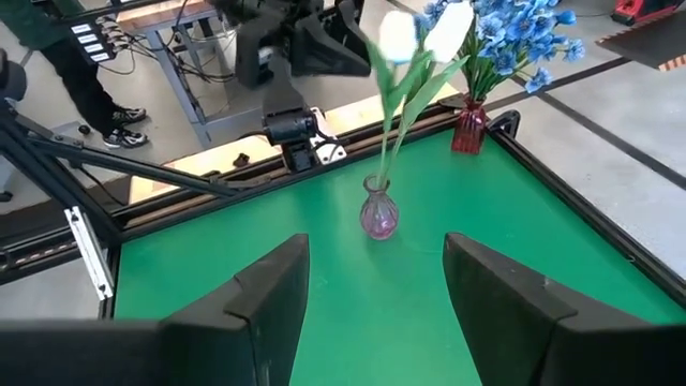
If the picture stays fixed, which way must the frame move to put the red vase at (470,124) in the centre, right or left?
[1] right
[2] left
[1] right
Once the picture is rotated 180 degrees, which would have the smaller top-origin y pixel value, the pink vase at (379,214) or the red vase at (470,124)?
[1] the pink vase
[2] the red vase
[1] the pink vase
